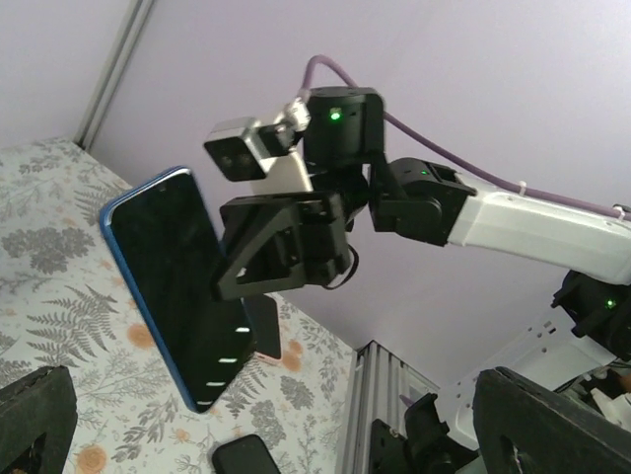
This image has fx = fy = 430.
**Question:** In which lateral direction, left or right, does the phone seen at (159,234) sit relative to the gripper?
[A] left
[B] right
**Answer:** A

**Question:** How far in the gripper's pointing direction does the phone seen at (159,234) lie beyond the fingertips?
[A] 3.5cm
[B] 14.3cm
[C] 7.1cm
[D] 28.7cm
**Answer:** B

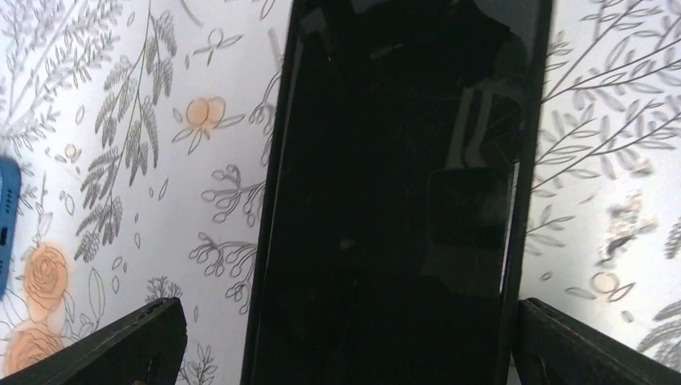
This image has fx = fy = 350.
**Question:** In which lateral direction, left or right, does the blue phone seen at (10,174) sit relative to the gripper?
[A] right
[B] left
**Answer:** B

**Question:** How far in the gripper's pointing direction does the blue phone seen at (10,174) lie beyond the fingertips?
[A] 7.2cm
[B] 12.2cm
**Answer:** A

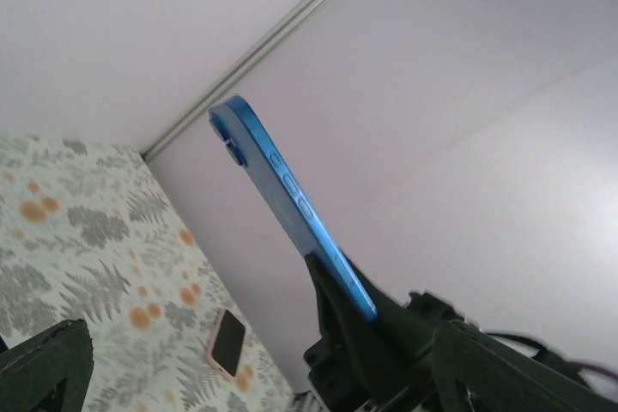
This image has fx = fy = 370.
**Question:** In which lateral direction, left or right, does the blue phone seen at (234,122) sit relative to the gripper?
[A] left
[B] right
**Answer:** A

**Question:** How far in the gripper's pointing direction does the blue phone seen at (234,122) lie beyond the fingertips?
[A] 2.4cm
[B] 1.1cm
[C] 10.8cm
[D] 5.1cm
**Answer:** C

